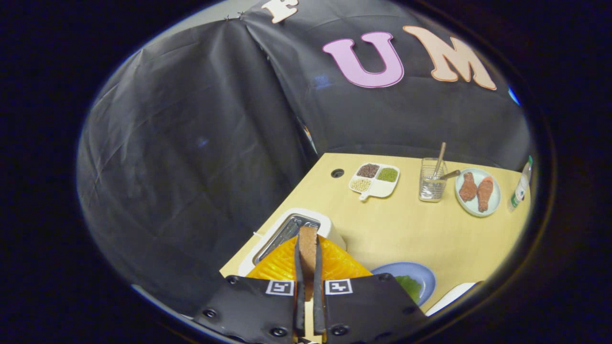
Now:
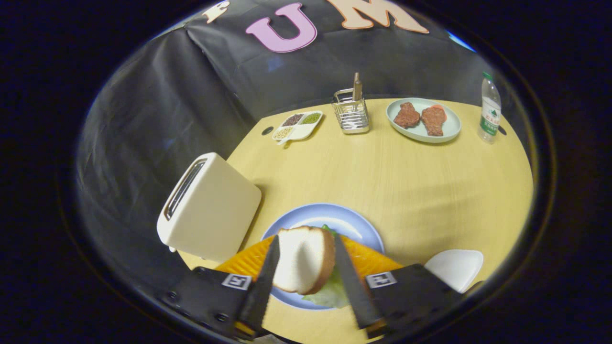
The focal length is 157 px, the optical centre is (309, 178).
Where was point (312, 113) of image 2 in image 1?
[388, 167]
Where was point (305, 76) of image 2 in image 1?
[381, 120]
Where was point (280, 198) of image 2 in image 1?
[363, 252]
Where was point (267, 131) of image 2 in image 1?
[337, 173]
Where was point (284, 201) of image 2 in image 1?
[367, 255]
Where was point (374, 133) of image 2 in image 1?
[442, 203]
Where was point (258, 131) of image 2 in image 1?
[325, 170]
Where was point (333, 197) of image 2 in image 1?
[408, 259]
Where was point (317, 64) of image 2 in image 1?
[395, 110]
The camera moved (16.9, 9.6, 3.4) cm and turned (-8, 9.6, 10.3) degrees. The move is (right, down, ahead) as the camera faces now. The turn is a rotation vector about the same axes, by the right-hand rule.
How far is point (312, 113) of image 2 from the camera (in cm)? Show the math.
Same point in image 1: (388, 167)
Lens distortion: too large to triangulate
Depth by eye ≈ 50.5 cm
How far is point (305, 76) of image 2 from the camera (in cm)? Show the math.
Same point in image 1: (381, 120)
Lens distortion: too large to triangulate
Depth by eye ≈ 55.1 cm
